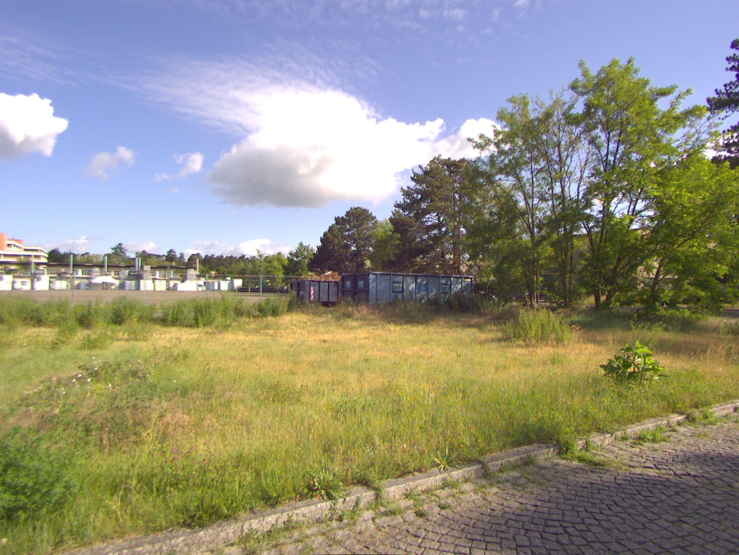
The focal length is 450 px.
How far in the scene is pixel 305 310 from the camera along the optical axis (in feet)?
56.4

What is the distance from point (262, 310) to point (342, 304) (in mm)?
3335

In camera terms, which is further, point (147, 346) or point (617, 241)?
point (617, 241)

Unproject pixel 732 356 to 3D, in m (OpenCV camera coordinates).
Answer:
(7.20, 1.50, 9.09)

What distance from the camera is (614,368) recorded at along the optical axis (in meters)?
6.40

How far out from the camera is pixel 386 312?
17720 mm

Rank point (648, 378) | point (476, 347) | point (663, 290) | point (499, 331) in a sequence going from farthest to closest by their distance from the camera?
1. point (663, 290)
2. point (499, 331)
3. point (476, 347)
4. point (648, 378)

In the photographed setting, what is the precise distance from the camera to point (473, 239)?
2204cm

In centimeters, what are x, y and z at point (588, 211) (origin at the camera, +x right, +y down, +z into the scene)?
(848, -244, 1770)

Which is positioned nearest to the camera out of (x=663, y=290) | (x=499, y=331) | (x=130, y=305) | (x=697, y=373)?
(x=697, y=373)

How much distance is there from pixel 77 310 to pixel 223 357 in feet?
25.4

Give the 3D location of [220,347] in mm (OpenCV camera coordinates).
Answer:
(-3055, 1376, 9269)

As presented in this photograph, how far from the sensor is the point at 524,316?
473 inches

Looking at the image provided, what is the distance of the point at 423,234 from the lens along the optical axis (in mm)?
58978

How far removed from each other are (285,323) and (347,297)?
4.42m

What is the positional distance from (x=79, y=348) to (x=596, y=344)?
11.4 meters

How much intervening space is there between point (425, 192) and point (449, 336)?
49674 mm

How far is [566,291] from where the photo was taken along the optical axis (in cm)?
1929

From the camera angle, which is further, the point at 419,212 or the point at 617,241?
the point at 419,212

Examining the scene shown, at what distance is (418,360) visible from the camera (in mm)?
8477

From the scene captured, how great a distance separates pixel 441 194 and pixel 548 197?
47.6 meters

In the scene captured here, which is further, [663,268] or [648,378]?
[663,268]

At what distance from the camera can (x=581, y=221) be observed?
62.1ft
